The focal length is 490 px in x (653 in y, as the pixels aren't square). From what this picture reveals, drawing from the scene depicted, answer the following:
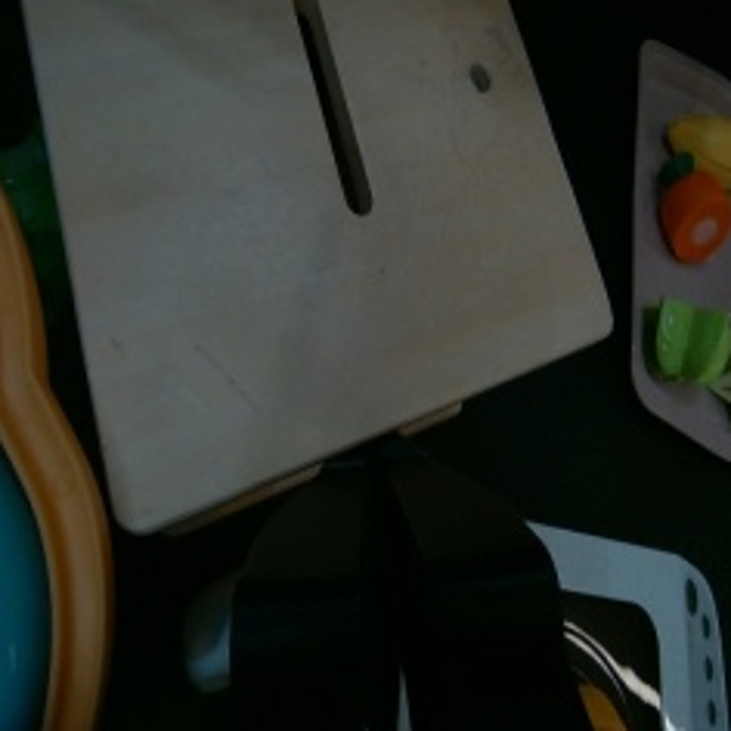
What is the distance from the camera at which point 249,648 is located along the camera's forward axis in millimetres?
70

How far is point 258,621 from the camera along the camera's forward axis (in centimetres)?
7.1

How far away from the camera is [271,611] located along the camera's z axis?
7.1 cm

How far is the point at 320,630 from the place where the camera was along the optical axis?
7.0cm
